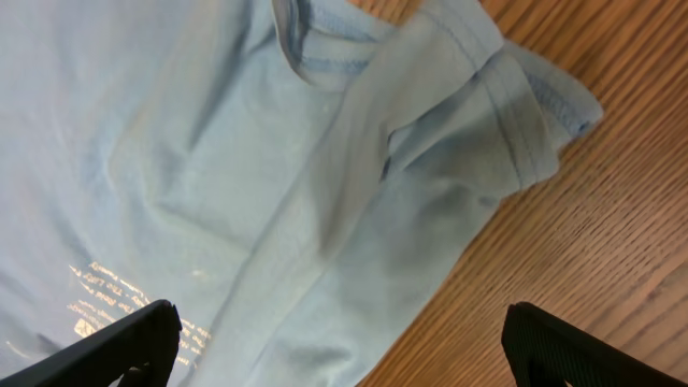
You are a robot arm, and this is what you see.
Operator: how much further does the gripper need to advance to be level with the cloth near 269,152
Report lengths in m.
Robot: 0.116 m
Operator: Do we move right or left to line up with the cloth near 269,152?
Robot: left
